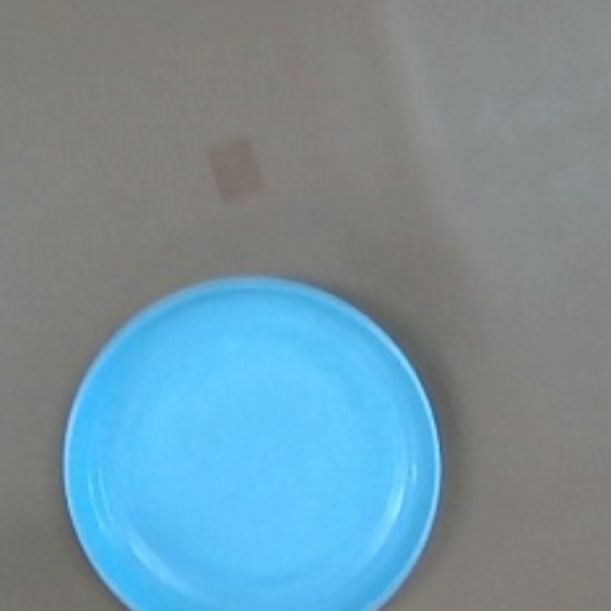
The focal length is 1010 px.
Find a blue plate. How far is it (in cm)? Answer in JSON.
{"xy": [250, 464], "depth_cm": 54.8}
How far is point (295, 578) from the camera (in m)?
0.55
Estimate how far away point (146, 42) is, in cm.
53.5
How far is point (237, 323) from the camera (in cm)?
53.9
